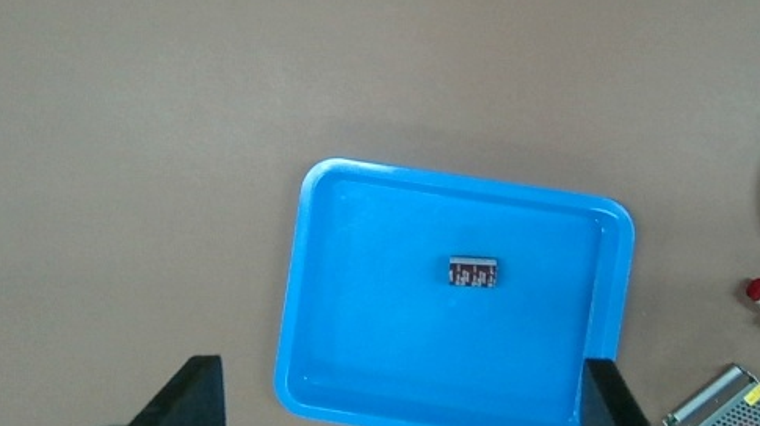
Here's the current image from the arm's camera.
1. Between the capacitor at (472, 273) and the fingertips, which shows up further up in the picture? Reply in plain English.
In the picture, the capacitor at (472, 273) appears further up.
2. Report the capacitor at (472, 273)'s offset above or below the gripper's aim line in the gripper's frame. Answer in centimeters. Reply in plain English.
The up/down offset of the capacitor at (472, 273) from the tool axis, in gripper coordinates, is 8.6 cm down.
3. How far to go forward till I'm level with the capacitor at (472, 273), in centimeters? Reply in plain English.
The forward offset of the capacitor at (472, 273) from the gripper's fingertips along the tool axis is 43.7 cm.
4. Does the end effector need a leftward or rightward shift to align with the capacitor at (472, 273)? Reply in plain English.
The side of the gripper that the capacitor at (472, 273) is on is the right.
